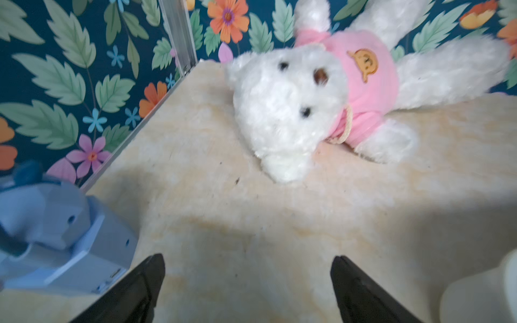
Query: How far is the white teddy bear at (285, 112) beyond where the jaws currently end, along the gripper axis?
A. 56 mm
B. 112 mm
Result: B
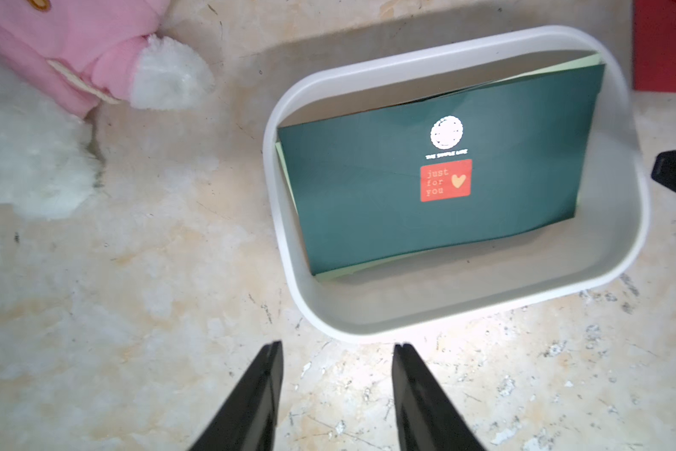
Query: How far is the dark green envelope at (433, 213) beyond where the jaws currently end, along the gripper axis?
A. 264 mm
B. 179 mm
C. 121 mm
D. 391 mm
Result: C
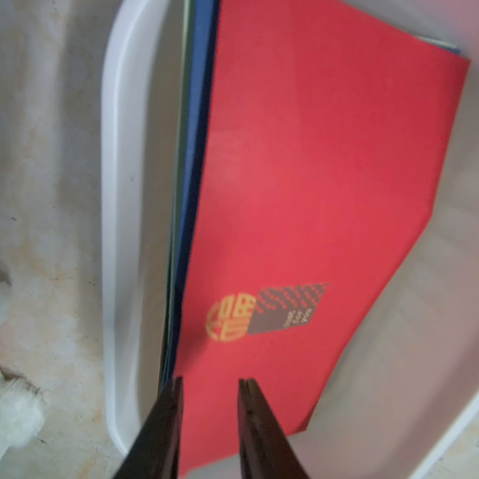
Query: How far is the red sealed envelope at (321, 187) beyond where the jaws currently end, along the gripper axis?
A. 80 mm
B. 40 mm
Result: B
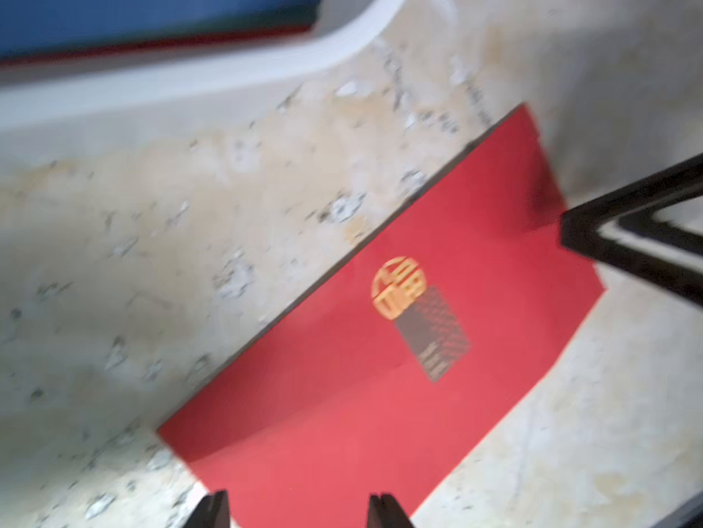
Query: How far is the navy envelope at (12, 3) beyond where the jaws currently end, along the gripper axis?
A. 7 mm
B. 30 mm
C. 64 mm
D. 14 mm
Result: C
